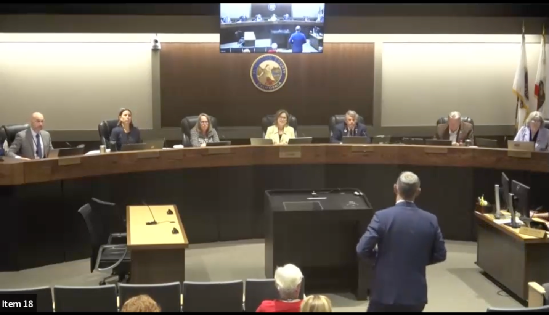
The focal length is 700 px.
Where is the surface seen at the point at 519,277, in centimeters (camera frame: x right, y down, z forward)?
(219, 107, 627)

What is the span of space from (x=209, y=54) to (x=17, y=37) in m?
2.81

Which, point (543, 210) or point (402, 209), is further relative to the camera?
point (543, 210)

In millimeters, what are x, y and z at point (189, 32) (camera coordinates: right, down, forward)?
(-1209, -1777, 9922)

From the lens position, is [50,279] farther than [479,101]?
No

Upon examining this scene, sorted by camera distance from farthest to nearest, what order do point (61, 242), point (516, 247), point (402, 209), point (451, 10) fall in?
point (451, 10) > point (61, 242) > point (516, 247) > point (402, 209)

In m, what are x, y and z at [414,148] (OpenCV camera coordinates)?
(1.62, -0.10, 8.09)

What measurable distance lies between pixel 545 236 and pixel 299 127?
5.35m

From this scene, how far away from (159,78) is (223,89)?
3.26 ft

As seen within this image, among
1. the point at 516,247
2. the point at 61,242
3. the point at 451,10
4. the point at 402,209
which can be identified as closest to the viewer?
the point at 402,209

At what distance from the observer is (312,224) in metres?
6.37

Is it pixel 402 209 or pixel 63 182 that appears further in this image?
pixel 63 182

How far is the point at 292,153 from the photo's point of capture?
801 centimetres

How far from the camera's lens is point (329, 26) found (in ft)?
33.2

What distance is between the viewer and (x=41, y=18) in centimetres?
957

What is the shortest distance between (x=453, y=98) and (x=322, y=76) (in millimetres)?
2240

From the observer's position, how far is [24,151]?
8.00 meters

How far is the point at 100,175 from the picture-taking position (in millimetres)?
7566

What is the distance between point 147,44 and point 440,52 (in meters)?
4.66

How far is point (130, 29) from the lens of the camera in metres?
9.81

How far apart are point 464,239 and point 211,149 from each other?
3.17 metres

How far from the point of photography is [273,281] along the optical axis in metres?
4.69

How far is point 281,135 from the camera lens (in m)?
8.84
